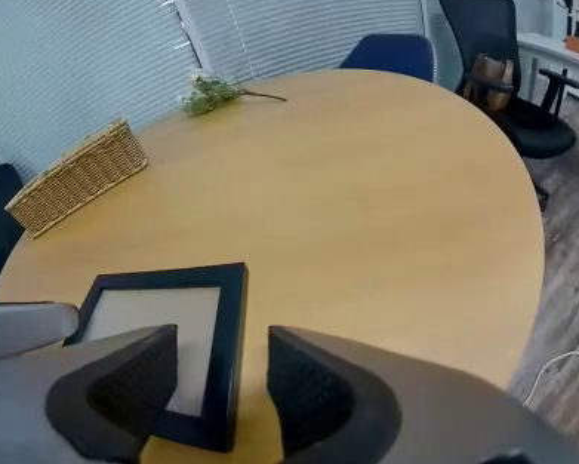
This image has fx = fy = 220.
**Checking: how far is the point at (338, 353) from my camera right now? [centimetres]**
7.5

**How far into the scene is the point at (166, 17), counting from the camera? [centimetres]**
46.9

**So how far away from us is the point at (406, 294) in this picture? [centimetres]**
13.2

